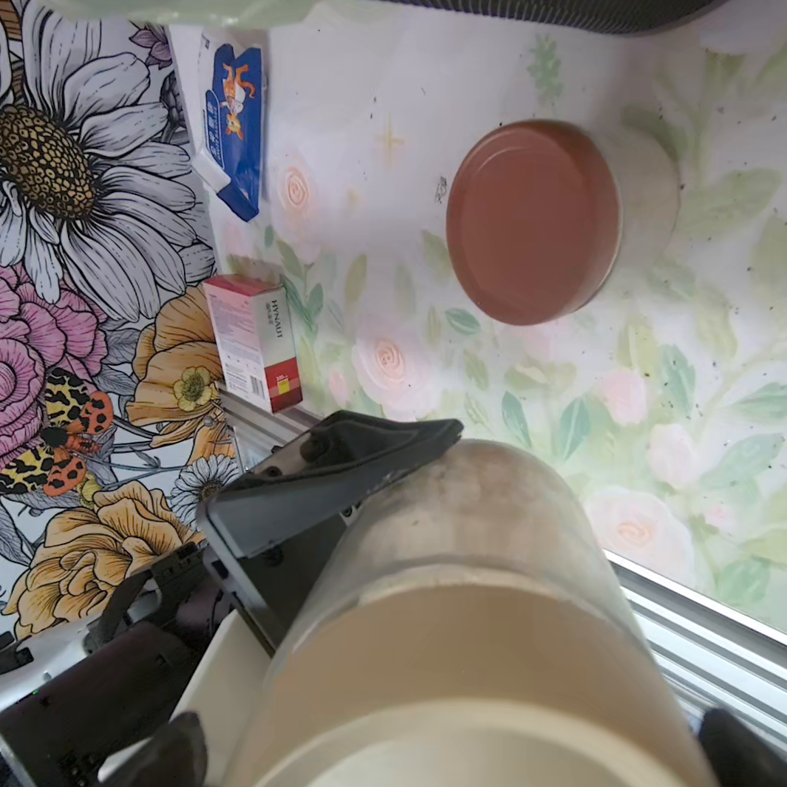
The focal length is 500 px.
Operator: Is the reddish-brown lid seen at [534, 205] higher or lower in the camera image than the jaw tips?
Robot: higher
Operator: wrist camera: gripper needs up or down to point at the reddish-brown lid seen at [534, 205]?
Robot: up
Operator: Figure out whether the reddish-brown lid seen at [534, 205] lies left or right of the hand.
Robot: right
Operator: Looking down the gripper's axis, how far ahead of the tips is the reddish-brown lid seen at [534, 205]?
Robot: around 17.6 cm
